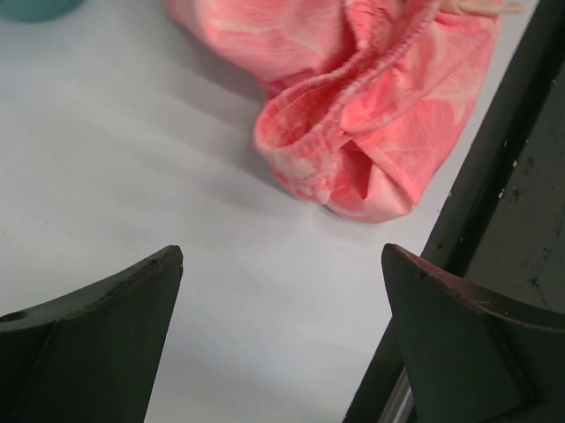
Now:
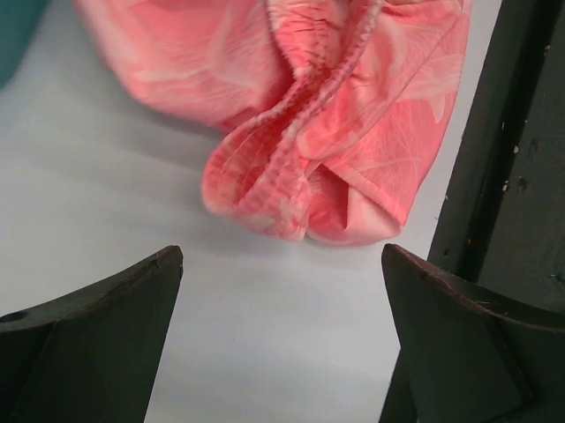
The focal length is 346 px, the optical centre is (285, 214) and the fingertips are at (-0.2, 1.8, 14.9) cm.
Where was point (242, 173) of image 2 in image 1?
[287, 129]
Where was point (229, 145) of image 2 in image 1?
[285, 98]
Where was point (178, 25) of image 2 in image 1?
out of view
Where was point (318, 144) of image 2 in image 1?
[355, 118]
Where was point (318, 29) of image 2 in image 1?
[377, 16]
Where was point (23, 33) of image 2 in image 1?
out of view
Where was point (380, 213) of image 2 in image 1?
[397, 192]
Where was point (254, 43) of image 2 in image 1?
[326, 13]
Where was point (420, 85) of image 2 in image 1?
[446, 89]
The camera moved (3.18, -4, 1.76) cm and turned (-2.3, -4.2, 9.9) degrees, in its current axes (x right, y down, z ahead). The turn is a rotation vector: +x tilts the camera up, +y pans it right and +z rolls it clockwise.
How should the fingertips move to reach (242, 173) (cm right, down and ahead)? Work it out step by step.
Same point in image 1: (287, 129)
Lens distortion: small
With the camera's turn undone = (287, 129) rotated by (2.3, 4.2, -9.9) degrees = (296, 113)
Shift in y = 113 - 173 = -60 px
Pixels from centre = 113 - 214 = -101 px
Depth = (focal length * move down - pixels from centre * move ahead) / shift = (346 * (-4) - (-101) * 1.76) / (-60) = (-1384 - (-177.76)) / (-60) = -1206.24 / (-60) = 20.1 cm
Right of the camera = (x - centre x) * depth / focal length = (242 - 285) * 20.1 / 346 = -2.5 cm
Down from the camera = (y - centre y) * depth / focal length = (173 - 214) * 20.1 / 346 = -2.4 cm
Offset = (right, down, depth) - fingertips = (-2.5, -2.4, 20.1) - (-0.2, 1.8, 14.9) = (-2.3, -4.2, 5.2) cm
Is that point where the fingertips would close? no
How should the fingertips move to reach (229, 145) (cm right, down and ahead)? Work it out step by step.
Same point in image 1: (285, 98)
Lens distortion: small
With the camera's turn undone = (285, 98) rotated by (2.3, 4.2, -9.9) degrees = (289, 82)
Shift in y = 82 - 145 = -63 px
Pixels from centre = 82 - 214 = -132 px
Depth = (focal length * move down - pixels from centre * move ahead) / shift = (346 * (-4) - (-132) * 1.76) / (-63) = (-1384 - (-232.32)) / (-63) = -1151.68 / (-63) = 18.3 cm
Right of the camera = (x - centre x) * depth / focal length = (229 - 285) * 18.3 / 346 = -3.0 cm
Down from the camera = (y - centre y) * depth / focal length = (145 - 214) * 18.3 / 346 = -3.6 cm
Offset = (right, down, depth) - fingertips = (-3.0, -3.6, 18.3) - (-0.2, 1.8, 14.9) = (-2.8, -5.4, 3.4) cm
Is that point where the fingertips would close? no
